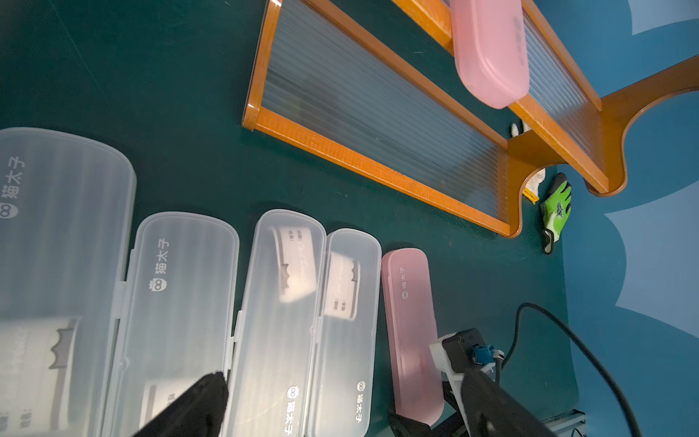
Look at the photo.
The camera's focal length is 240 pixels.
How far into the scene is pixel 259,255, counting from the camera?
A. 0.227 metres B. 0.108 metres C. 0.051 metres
A
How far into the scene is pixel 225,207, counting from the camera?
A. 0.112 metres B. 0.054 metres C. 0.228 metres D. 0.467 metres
C
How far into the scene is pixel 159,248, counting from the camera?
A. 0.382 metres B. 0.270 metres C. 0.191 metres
C
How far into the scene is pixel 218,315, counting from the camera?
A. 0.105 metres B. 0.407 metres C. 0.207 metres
C
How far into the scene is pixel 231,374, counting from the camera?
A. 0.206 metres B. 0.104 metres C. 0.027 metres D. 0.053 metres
A
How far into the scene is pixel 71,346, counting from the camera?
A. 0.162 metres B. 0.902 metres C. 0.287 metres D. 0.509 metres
A
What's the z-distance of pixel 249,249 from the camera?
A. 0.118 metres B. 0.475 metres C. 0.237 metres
C
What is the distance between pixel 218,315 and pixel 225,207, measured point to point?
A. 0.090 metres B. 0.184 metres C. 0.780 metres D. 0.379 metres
A
